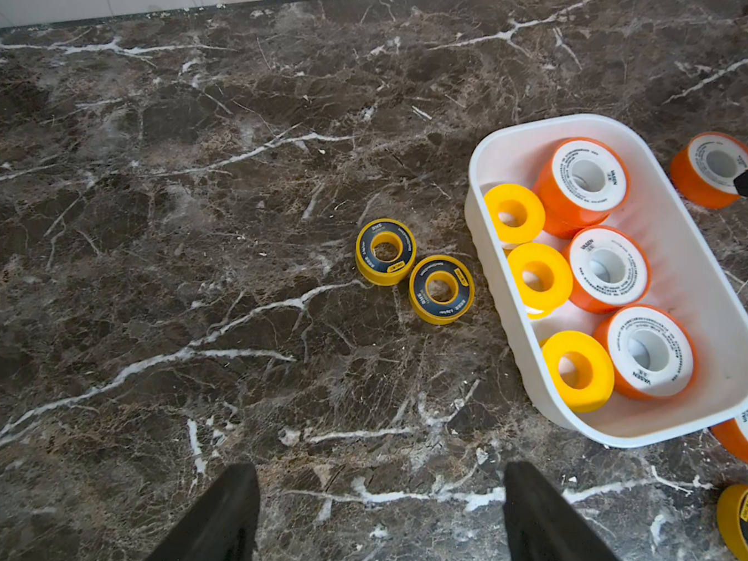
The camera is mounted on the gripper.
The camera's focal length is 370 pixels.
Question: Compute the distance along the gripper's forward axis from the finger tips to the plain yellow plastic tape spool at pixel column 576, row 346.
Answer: 17.5 cm

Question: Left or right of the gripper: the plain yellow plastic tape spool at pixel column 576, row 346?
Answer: right

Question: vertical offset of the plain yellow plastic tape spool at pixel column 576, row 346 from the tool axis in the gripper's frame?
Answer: down 9.7 cm

